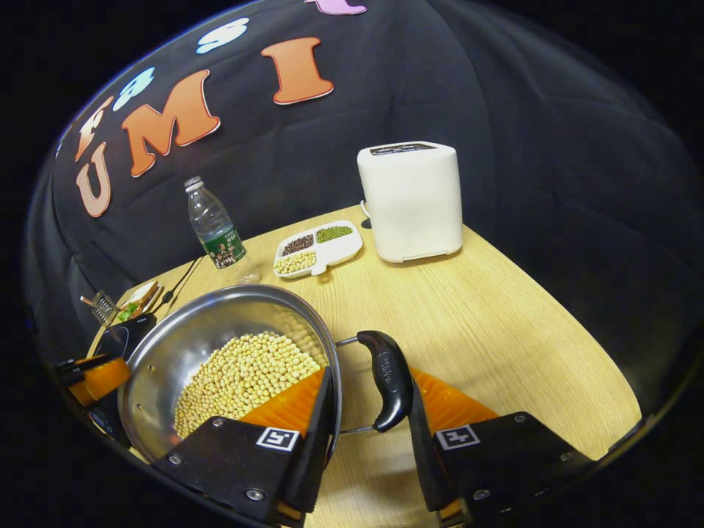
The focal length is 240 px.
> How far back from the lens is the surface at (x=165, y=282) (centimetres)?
~51.3 centimetres
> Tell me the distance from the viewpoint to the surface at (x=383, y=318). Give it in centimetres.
~24.6 centimetres
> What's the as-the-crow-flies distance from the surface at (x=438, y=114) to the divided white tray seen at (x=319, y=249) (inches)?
~21.8 inches
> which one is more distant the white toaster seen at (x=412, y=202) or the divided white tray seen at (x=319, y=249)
the divided white tray
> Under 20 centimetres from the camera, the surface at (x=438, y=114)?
no
